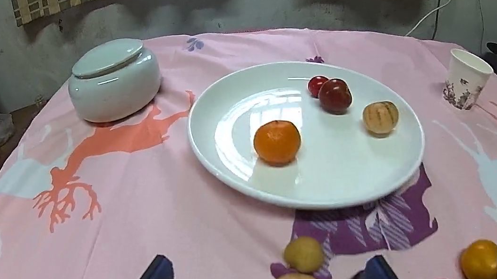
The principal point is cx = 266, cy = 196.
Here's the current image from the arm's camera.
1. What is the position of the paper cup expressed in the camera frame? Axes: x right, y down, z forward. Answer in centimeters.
27.8, -13.9, 31.9
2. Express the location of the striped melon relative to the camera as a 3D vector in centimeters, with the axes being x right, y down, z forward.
12.4, -6.6, 29.7
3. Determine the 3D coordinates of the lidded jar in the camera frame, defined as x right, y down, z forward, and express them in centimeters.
-19.2, -11.7, 31.5
